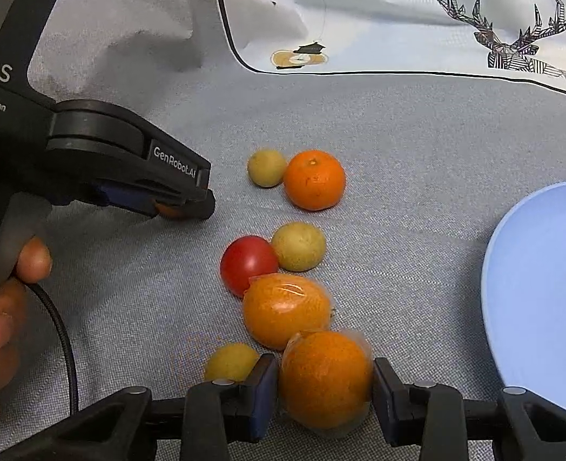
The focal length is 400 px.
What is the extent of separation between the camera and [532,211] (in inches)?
7.53

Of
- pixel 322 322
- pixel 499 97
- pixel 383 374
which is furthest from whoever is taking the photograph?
pixel 499 97

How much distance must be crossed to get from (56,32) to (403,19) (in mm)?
380

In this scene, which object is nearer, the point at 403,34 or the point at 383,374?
the point at 383,374

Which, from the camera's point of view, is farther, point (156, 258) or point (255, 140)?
point (255, 140)

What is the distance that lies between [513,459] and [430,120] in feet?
0.93

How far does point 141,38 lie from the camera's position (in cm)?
29.6

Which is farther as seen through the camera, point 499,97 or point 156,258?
point 499,97

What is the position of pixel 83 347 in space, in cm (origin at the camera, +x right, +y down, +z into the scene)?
(-11.8, 6.4, 20.8)

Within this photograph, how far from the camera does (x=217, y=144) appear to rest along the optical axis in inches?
12.58

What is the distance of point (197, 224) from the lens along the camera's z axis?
261 millimetres

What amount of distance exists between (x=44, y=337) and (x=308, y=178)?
0.19 metres

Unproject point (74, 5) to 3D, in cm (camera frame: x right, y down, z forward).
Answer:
(-17.6, -18.8, 26.3)

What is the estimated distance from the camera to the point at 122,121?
0.13m

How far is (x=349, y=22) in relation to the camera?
461 millimetres

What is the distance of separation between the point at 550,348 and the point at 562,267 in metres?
0.05

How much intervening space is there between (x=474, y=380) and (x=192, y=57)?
359 mm

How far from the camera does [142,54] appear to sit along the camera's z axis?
305mm

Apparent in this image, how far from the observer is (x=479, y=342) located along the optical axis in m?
0.17

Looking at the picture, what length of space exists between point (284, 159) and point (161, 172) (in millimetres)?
147

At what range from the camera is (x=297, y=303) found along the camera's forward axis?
0.17 m

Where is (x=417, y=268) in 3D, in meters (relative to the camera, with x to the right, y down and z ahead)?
(0.071, 0.020, 0.204)

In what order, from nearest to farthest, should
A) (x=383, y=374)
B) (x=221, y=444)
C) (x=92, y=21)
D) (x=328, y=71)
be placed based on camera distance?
(x=221, y=444)
(x=383, y=374)
(x=92, y=21)
(x=328, y=71)
